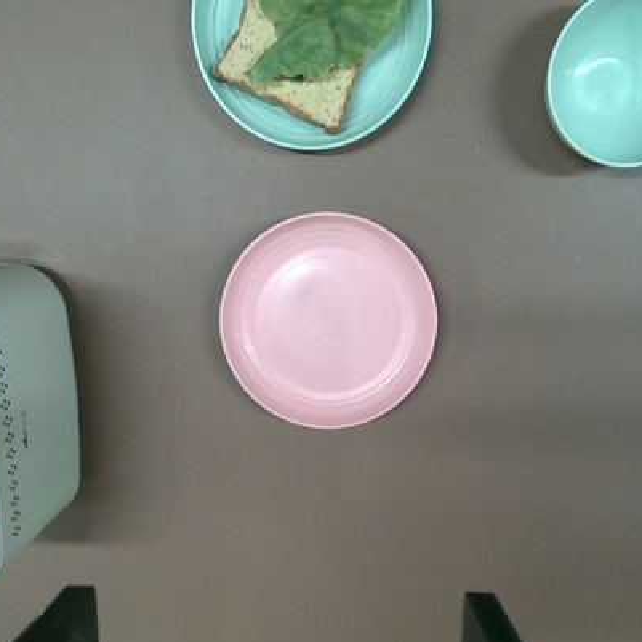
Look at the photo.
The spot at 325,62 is 32 millimeters above the tabletop.
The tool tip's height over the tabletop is 439 millimeters.
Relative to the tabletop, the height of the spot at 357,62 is 22 millimeters.
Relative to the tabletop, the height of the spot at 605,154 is 25 millimeters.
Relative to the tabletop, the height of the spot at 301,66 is 33 millimeters.
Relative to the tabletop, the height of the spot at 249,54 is 24 millimeters.
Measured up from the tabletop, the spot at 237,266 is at 15 millimeters.
